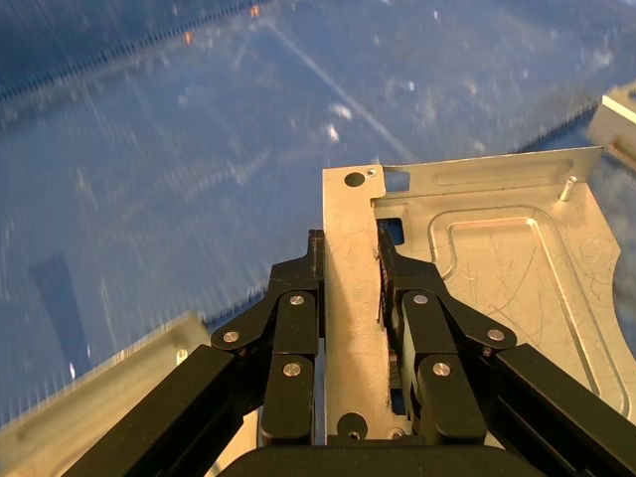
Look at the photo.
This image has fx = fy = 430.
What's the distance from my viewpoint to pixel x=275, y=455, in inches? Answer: In camera coordinates, pixel x=275, y=455 has a depth of 2.6 inches.
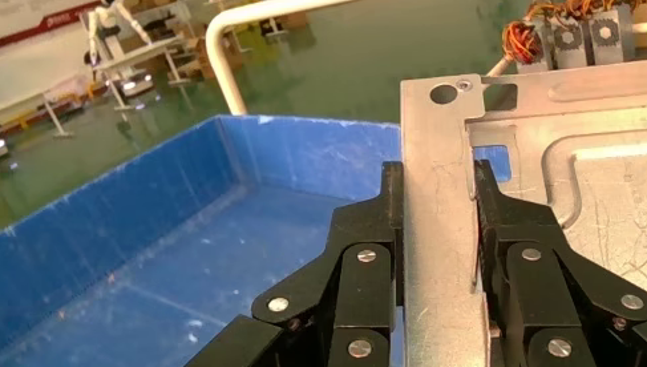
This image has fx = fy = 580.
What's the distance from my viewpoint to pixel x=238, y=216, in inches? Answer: In camera coordinates, pixel x=238, y=216 has a depth of 25.2 inches.
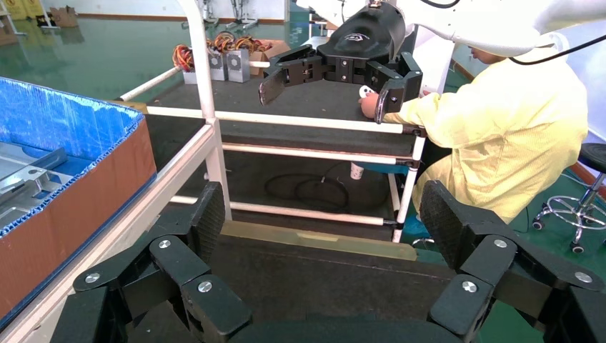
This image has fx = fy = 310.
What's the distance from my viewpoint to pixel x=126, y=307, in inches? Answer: In camera coordinates, pixel x=126, y=307 has a depth of 3.8 inches.
